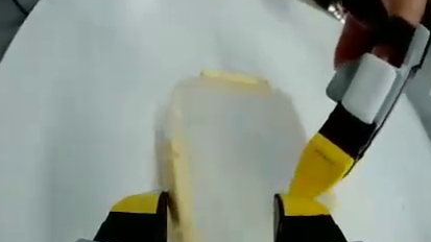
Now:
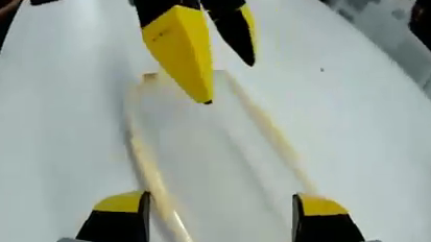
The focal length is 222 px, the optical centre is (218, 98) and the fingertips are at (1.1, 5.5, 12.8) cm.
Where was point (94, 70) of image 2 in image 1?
[143, 49]
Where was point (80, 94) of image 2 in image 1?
[121, 67]
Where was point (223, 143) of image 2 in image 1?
[263, 168]
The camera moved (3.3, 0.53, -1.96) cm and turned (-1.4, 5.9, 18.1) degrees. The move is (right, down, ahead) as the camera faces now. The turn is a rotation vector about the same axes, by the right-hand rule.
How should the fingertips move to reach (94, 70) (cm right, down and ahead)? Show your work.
Match in image 1: (143, 49)
Lens distortion: too large to triangulate
Depth by eye ≈ 26.8 cm
Right of the camera ≈ -17.0 cm
Down from the camera ≈ -3.8 cm
Offset = (right, down, depth) − fingertips = (-17.0, -3.8, 26.8) − (1.1, 5.5, 12.8) = (-18.1, -9.3, 14.0) cm
Would closing now pinch that exact spot? no
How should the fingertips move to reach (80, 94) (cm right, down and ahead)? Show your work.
Match in image 1: (121, 67)
Lens distortion: too large to triangulate
Depth by eye ≈ 23.5 cm
Right of the camera ≈ -17.0 cm
Down from the camera ≈ -0.4 cm
Offset = (right, down, depth) − fingertips = (-17.0, -0.4, 23.5) − (1.1, 5.5, 12.8) = (-18.1, -5.9, 10.7) cm
Would closing now pinch that exact spot? no
